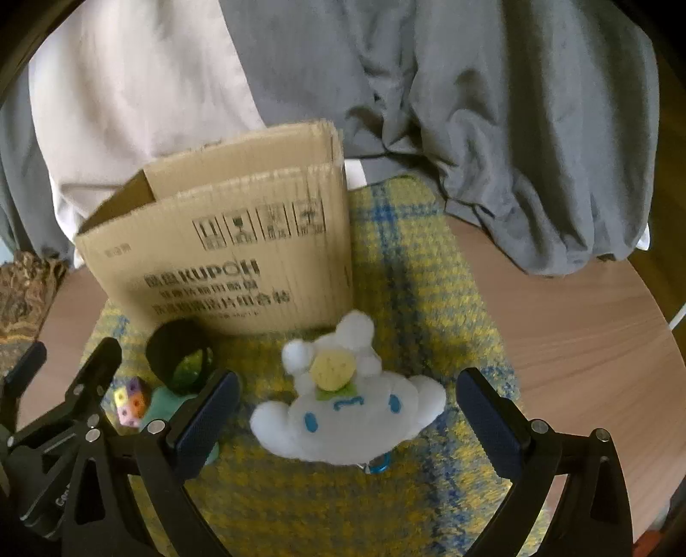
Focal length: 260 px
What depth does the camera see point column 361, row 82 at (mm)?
Approximately 264 mm
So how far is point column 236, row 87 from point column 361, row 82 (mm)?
Approximately 206 mm
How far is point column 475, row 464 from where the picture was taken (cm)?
Approximately 15.0 cm
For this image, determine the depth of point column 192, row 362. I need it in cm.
Approximately 18.1 cm
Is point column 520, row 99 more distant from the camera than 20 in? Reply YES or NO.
NO
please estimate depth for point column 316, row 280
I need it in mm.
Approximately 189 mm
